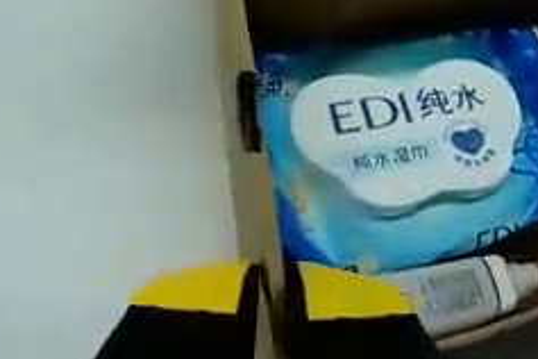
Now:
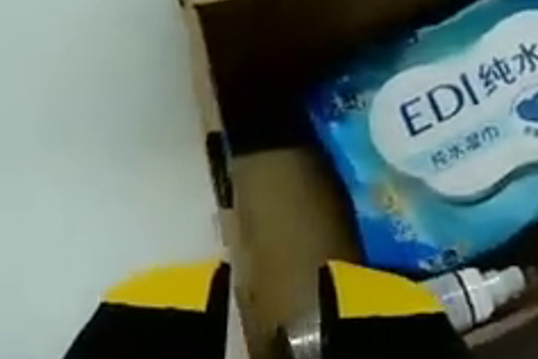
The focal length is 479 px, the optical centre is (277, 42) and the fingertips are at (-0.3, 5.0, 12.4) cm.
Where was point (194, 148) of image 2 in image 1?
[210, 107]
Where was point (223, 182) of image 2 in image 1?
[251, 126]
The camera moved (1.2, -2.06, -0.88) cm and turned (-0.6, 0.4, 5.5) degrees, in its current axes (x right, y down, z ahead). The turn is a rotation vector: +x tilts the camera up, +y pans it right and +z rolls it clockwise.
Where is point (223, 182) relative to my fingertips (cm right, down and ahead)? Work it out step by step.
Match in image 1: (251, 126)
Lens distortion: small
Corrected for the turn = (251, 126) rotated by (0.6, -0.4, -5.5) degrees = (256, 123)
Parallax in y = 123 − 182 = -59 px
Pixels from centre = 123 − 42 = 81 px
Depth = (focal length × move down − pixels from centre × move ahead) / parallax = (479 × (-2.06) − 81 × (-0.88)) / (-59) = (-986.74 − (-71.28)) / (-59) = -915.46 / (-59) = 15.5 cm
Right of the camera ≈ -1.8 cm
Down from the camera ≈ 4.7 cm
Offset = (right, down, depth) − fingertips = (-1.8, 4.7, 15.5) − (-0.3, 5.0, 12.4) = (-1.5, -0.3, 3.1) cm
Is that point where the fingertips would close? no
